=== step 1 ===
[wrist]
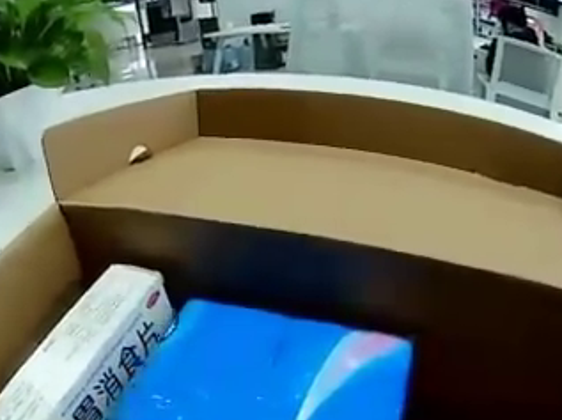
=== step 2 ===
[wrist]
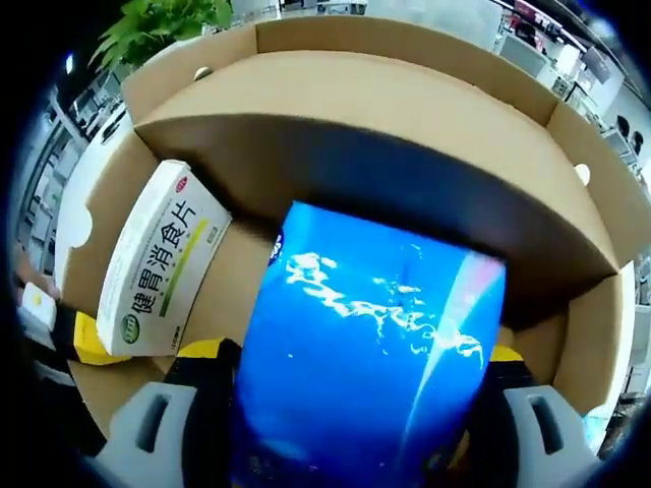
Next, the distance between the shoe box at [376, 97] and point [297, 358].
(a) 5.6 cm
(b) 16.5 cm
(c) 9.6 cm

c

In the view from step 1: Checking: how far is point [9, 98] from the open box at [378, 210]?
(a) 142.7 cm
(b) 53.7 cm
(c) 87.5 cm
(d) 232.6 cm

b

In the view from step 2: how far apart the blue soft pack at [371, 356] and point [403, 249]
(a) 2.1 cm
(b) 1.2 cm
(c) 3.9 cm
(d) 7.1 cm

c

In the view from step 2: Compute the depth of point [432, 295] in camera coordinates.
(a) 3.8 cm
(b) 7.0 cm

b

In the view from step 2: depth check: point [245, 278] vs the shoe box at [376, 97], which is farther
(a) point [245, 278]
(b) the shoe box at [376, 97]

a

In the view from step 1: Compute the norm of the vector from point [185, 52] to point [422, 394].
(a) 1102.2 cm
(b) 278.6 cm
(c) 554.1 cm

c

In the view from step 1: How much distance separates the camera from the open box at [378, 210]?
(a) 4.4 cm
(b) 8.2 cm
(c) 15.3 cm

c

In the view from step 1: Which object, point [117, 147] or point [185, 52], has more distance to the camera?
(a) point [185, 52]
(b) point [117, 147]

a

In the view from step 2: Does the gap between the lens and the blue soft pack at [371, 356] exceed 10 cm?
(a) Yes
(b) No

b

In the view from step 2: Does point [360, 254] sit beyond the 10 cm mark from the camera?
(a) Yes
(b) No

b

